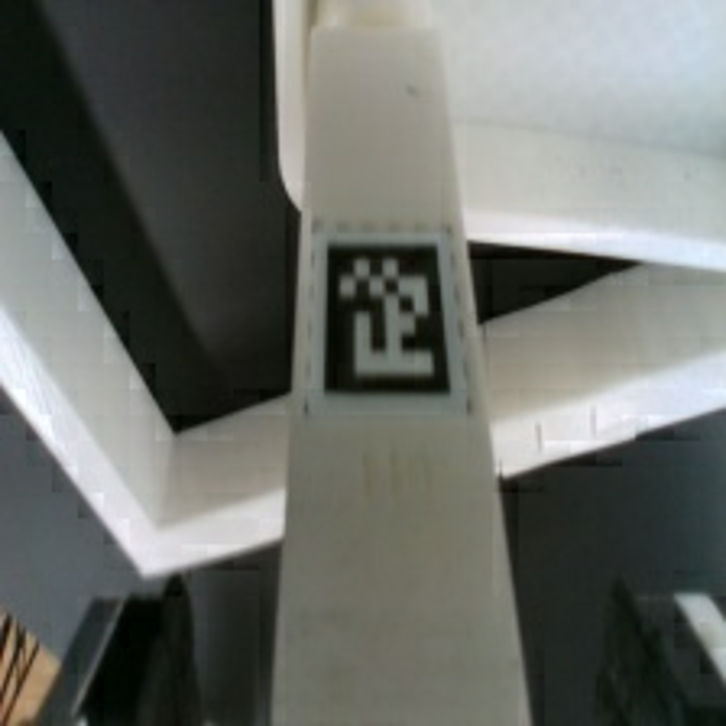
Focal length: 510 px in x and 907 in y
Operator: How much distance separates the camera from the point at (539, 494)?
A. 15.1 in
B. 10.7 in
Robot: B
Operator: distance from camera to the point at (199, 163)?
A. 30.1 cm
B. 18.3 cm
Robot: B
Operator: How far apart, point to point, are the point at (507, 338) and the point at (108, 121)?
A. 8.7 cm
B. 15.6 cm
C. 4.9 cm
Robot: B
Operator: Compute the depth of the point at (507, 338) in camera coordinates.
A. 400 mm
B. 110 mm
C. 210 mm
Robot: C
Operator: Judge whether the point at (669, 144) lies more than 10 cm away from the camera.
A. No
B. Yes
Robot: B
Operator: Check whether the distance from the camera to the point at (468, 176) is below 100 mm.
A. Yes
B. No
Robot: B
